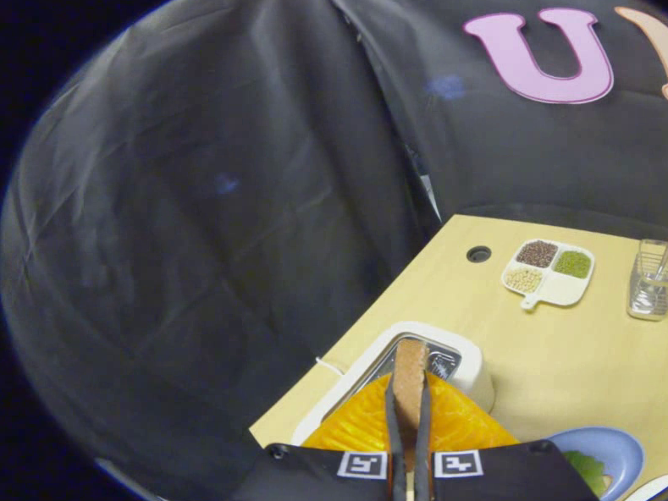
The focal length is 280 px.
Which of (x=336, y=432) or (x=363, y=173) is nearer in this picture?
(x=336, y=432)

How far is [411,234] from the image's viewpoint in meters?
0.767

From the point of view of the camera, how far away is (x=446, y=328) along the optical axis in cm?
41.4

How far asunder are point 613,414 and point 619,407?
1.4cm

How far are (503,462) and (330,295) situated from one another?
62.6 cm

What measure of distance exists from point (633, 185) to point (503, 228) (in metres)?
0.354

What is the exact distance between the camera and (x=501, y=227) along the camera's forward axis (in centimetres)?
56.7

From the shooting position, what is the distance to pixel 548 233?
0.465 m

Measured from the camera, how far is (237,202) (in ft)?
1.813

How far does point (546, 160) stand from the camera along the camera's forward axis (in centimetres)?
46.2

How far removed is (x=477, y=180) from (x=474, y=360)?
61.4cm

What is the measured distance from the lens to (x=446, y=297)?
477 mm

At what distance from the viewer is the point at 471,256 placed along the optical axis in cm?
53.9

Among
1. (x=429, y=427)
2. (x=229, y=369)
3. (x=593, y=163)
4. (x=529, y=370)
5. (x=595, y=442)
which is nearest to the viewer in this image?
(x=429, y=427)

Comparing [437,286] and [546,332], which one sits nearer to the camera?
[546,332]

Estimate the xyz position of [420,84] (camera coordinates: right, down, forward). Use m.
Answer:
(0.177, -0.492, 0.562)

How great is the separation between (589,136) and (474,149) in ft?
0.971

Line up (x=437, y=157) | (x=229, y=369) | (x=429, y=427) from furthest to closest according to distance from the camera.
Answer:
(x=437, y=157) > (x=229, y=369) > (x=429, y=427)

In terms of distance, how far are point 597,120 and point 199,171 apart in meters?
0.815

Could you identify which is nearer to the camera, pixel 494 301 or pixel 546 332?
pixel 546 332

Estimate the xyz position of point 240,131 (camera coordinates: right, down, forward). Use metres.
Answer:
(-0.223, -0.291, 0.529)

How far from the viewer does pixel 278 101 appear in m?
0.548

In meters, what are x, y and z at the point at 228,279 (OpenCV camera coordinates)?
(-0.228, 0.064, 0.556)
